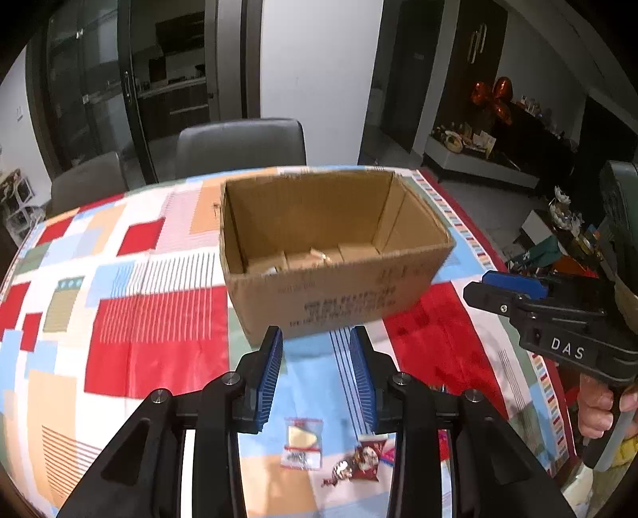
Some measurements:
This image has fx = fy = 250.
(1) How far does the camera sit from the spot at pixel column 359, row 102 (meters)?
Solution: 1.125 meters.
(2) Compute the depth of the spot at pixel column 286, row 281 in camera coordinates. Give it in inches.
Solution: 7.8 inches.
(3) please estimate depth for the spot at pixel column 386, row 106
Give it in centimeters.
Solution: 279.0 centimeters.
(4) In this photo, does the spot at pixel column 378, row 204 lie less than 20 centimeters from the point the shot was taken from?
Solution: No.
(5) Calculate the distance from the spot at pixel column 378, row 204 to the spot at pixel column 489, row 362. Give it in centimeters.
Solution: 31.0 centimeters.
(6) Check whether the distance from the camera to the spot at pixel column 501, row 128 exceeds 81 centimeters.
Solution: Yes.
